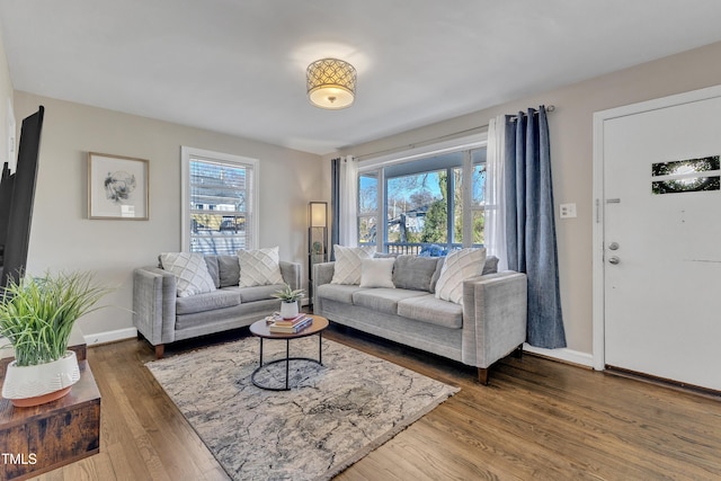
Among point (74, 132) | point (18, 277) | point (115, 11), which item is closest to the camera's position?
point (18, 277)

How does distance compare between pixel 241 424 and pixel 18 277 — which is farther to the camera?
pixel 241 424

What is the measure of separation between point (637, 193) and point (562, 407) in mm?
1721

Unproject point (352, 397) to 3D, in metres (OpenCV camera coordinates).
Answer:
(-0.06, 1.06, 2.26)

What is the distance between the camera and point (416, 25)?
2.06 m

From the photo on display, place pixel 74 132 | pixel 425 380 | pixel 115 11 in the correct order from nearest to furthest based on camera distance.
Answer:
pixel 115 11, pixel 425 380, pixel 74 132

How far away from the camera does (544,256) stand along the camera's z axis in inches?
115

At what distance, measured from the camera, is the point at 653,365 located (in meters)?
2.52

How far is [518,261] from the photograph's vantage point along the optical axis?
3096mm

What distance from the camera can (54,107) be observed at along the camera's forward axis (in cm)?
313

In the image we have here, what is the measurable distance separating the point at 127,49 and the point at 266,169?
241 centimetres

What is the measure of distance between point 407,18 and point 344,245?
326 centimetres

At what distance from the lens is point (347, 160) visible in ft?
15.9

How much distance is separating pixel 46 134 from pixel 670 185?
207 inches

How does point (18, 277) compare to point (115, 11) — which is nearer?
point (18, 277)

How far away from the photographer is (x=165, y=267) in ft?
11.2

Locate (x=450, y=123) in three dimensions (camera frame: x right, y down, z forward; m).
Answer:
(1.00, -1.31, 3.74)

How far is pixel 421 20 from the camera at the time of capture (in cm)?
202

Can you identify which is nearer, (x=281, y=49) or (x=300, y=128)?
(x=281, y=49)

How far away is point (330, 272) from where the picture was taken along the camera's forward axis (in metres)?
4.11

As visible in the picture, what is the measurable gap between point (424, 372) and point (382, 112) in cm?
256

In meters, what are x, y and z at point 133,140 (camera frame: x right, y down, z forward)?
(-2.42, -1.07, 3.57)

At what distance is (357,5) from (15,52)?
2.45m
